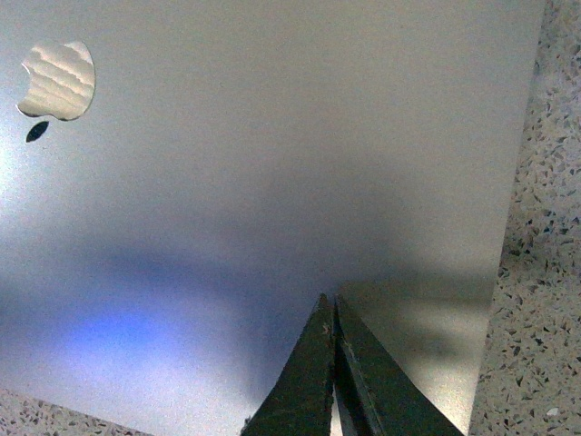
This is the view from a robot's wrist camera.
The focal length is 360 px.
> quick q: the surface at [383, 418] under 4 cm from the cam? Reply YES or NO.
NO
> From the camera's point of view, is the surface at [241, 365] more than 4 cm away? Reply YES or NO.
YES
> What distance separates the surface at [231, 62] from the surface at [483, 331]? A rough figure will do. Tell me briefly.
My estimate is 11 cm.
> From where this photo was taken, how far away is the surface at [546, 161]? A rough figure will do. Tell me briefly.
About 12 cm from the camera.
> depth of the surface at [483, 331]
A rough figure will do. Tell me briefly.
About 10 cm.
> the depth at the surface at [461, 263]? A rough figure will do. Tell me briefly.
10 cm.
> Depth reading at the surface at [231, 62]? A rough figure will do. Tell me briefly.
The depth is 11 cm.
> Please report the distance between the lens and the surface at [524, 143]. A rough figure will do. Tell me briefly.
The surface at [524, 143] sits about 11 cm away.
